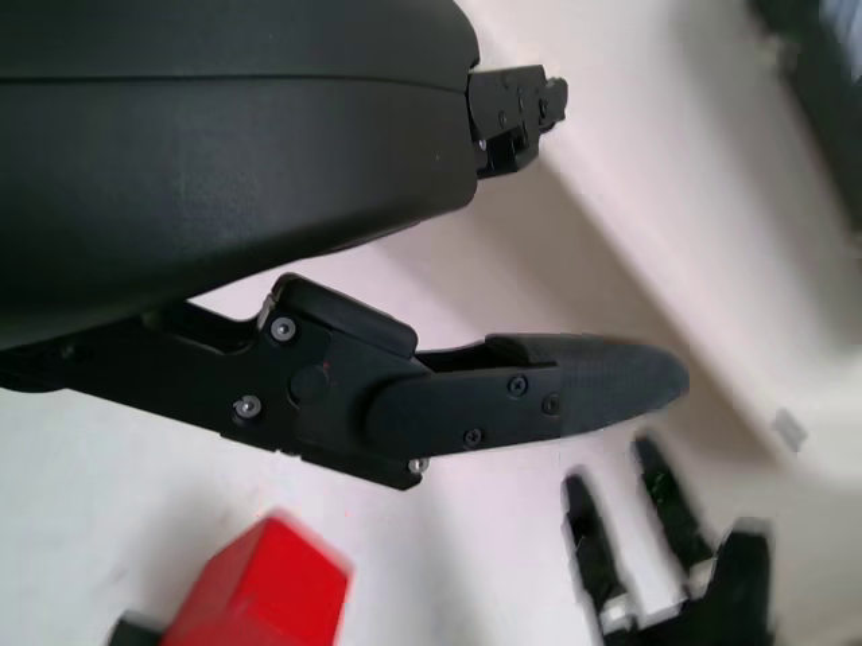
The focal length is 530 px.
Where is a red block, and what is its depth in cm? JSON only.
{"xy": [274, 588], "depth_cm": 17.3}
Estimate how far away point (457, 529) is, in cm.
36.7
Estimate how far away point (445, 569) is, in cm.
32.9
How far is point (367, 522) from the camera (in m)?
0.301
